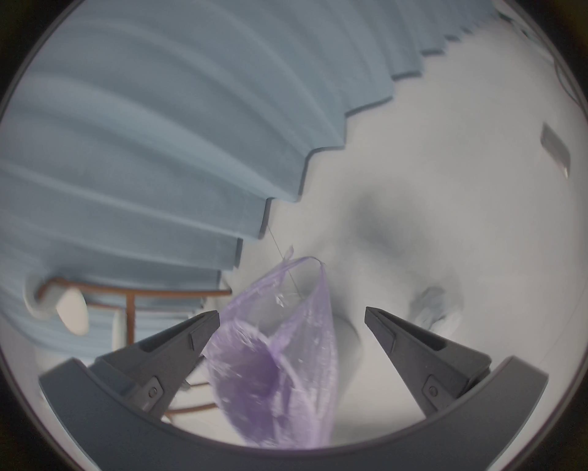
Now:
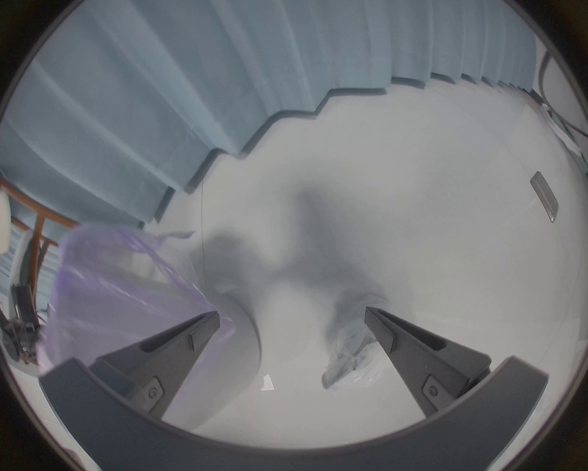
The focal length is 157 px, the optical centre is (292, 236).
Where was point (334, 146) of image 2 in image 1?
[372, 174]
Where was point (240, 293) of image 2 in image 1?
[338, 307]
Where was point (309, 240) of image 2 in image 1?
[378, 258]
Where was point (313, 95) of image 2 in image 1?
[338, 131]
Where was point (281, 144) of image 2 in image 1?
[327, 181]
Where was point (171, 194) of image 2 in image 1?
[241, 242]
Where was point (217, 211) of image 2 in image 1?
[295, 250]
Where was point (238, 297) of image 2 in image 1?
[337, 310]
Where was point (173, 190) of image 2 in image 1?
[241, 240]
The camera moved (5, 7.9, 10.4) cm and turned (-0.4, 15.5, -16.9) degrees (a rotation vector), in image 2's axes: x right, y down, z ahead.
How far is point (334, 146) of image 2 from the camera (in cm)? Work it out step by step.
In image 1: (372, 174)
Lens distortion: too large to triangulate
Estimated depth ≈ 29.3 cm
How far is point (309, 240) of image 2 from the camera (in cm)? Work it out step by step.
In image 1: (378, 258)
Lens distortion: too large to triangulate
Estimated depth ≈ 24.7 cm
